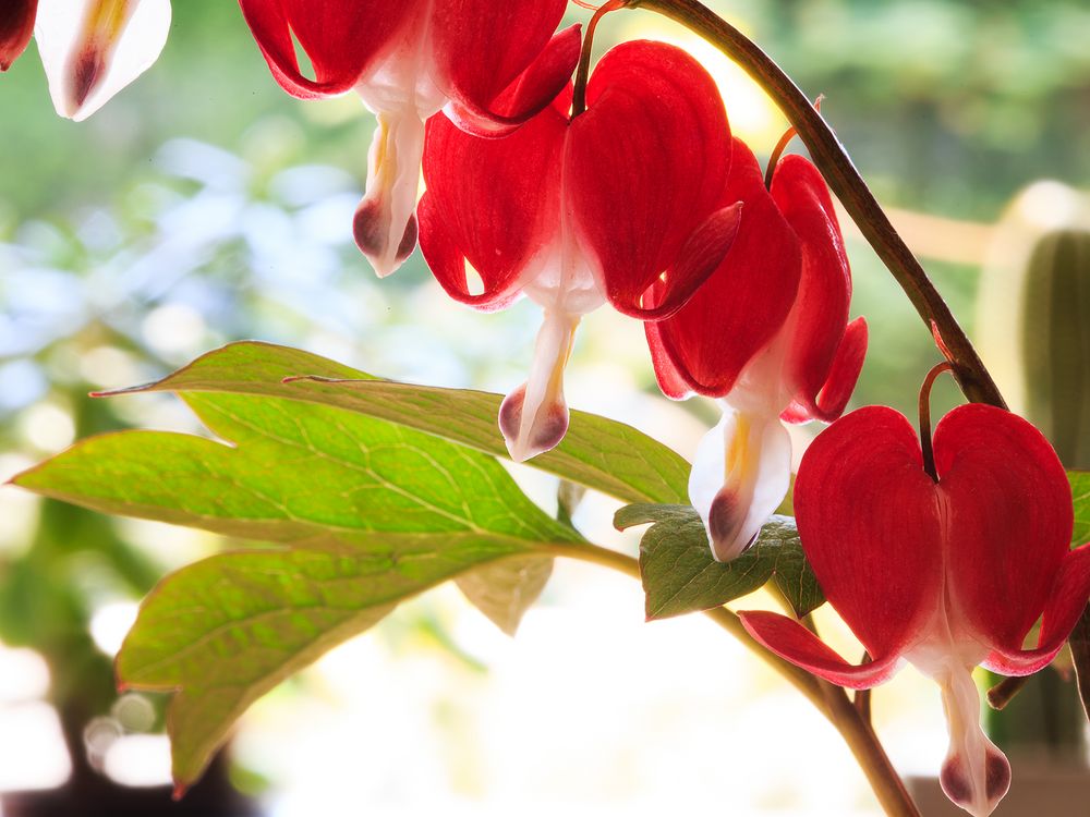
<question>Give me the direct distance from the red flower petal curl seen at (819, 292) to the leaf stem seen at (713, 614).</question>
<answer>1.7 inches.</answer>
<question>which one closer to camera, the leaf stem seen at (713, 614) or the red flower petal curl seen at (819, 292)?</question>
<answer>The red flower petal curl.</answer>
<question>Looking at this photo, what's the depth of the small green leaflet seen at (441, 415)?</question>
<answer>5.8 inches.</answer>
<question>Guess how far point (1034, 572) is from the lens.</question>
<answer>5.0 inches.</answer>
